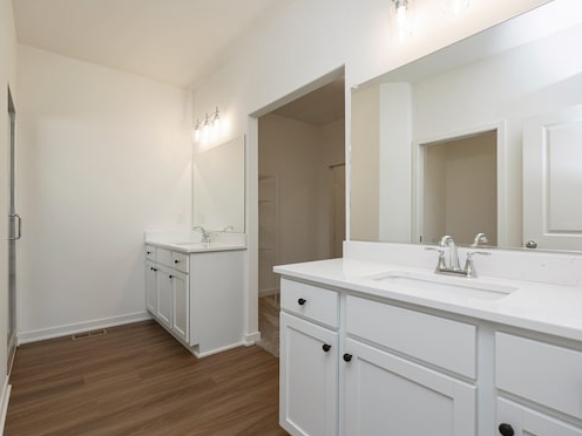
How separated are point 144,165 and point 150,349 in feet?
6.25

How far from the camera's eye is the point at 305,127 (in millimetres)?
4765

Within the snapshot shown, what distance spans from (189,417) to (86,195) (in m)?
2.36

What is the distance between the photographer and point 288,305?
142 cm

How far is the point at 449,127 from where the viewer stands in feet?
4.74

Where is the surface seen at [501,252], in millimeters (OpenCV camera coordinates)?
(829, 139, 1279)

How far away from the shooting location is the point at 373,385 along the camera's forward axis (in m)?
1.07

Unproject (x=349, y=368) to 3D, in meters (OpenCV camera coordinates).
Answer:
(0.21, 0.56, 1.15)

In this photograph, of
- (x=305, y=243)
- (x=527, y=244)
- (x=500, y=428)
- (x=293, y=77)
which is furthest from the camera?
(x=305, y=243)

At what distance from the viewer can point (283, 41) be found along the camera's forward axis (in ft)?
7.49

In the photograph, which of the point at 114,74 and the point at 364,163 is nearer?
the point at 364,163

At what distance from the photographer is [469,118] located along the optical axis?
138cm

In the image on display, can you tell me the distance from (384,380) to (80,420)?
5.49ft

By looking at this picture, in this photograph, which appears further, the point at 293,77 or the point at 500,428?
the point at 293,77

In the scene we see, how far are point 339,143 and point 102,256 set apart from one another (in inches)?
135

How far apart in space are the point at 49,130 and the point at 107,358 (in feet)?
7.03

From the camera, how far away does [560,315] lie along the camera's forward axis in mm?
759

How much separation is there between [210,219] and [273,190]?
4.83ft

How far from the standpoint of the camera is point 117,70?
121 inches

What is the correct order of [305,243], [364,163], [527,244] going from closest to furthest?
[527,244] < [364,163] < [305,243]

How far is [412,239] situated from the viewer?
1564mm

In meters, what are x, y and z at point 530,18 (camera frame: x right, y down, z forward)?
(0.88, -0.74, 1.21)

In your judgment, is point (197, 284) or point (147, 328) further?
point (147, 328)
